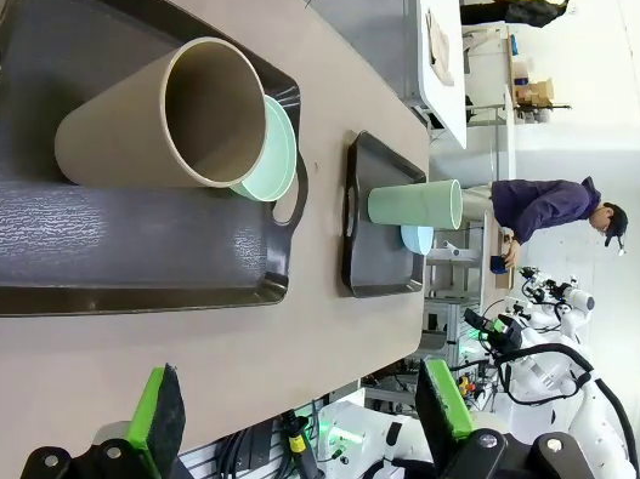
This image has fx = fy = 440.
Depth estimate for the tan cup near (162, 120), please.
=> 208 mm
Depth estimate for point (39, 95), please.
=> 284 mm
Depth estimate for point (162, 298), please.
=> 390 mm
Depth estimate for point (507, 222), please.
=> 2439 mm
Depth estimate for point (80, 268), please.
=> 327 mm
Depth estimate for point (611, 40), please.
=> 3543 mm
